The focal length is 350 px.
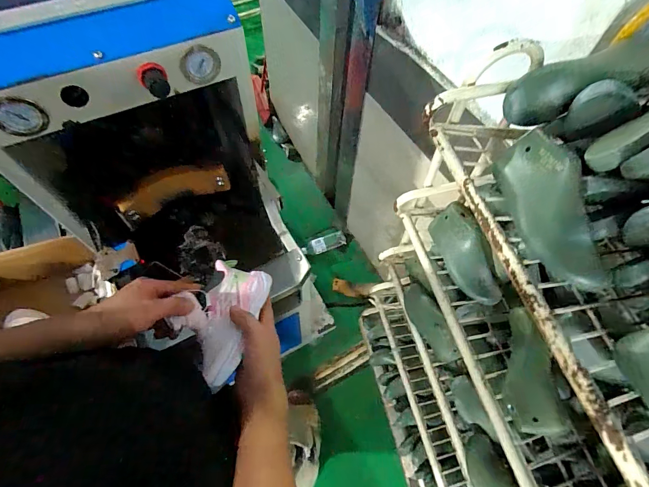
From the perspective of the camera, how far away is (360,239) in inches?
74.88

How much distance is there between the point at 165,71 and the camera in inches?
18.85

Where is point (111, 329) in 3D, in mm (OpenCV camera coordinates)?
(-255, 103, 418)

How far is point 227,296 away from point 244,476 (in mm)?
231

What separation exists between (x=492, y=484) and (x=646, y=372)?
1.414 feet

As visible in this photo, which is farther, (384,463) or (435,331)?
(384,463)

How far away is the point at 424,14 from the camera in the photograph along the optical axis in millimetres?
943

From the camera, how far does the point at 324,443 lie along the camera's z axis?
1326mm

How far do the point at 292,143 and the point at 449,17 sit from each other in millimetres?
1137

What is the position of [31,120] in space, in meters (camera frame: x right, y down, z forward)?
(-0.369, -0.155, 0.439)

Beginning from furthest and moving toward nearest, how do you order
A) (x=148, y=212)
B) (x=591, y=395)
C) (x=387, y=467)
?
(x=387, y=467) > (x=148, y=212) > (x=591, y=395)

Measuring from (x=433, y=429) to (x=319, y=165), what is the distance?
4.517ft

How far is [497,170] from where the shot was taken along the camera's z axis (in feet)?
1.472

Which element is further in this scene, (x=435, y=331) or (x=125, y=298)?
(x=435, y=331)

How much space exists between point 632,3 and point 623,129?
0.245 m

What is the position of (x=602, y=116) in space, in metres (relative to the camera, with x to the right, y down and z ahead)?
(0.331, -0.151, 0.415)

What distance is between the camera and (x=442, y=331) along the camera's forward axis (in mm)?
736

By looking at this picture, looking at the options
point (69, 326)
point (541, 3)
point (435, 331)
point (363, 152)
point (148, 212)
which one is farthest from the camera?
point (363, 152)

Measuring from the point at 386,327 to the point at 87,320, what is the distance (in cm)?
76.5

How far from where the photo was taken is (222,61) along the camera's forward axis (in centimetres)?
50.5

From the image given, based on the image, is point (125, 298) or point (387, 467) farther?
point (387, 467)

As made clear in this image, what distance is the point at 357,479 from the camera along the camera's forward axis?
1.233 m

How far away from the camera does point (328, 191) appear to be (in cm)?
188.0
